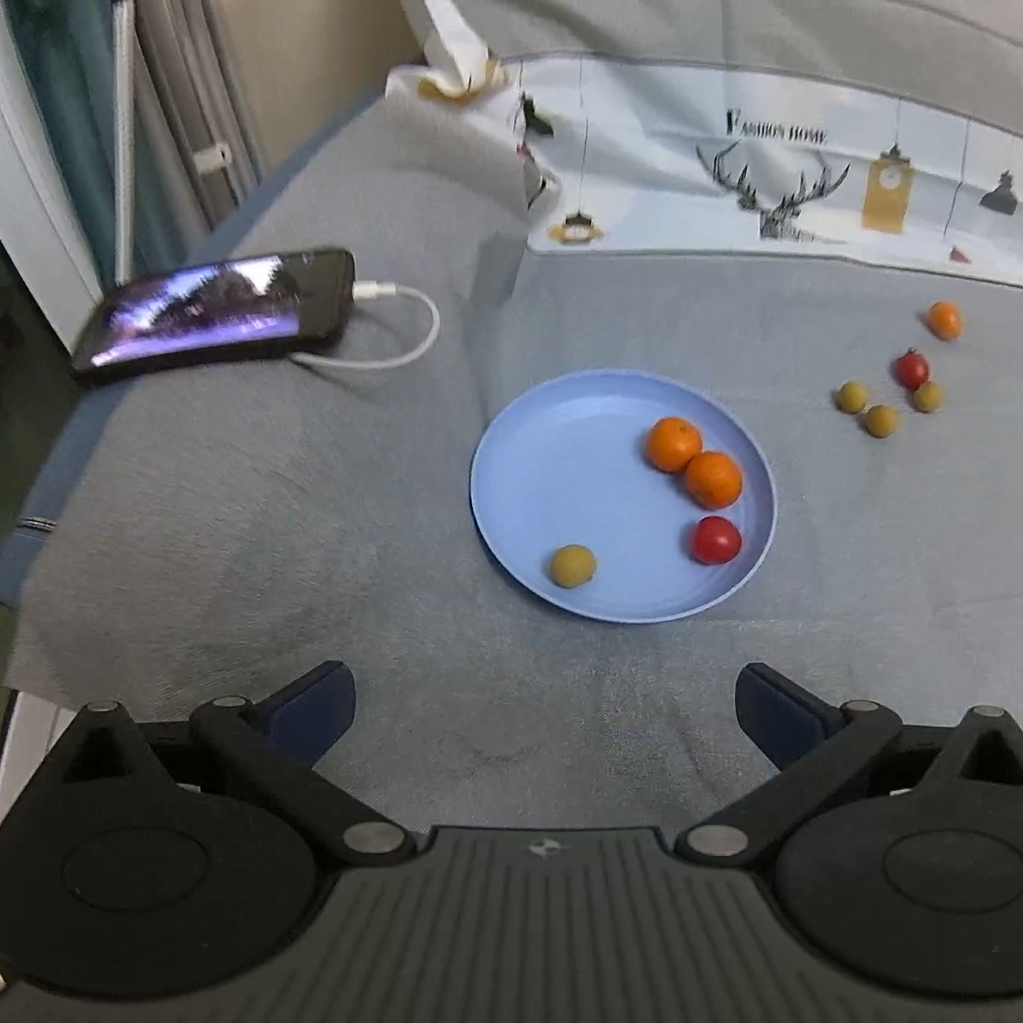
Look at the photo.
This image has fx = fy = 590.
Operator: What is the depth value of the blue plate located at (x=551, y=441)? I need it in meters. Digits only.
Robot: 0.401
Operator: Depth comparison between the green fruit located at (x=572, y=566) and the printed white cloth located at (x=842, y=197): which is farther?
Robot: printed white cloth
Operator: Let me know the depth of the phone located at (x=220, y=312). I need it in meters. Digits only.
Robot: 0.248
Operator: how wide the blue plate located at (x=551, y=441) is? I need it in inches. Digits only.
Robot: 7.7
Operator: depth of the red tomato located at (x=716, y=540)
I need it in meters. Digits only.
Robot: 0.345
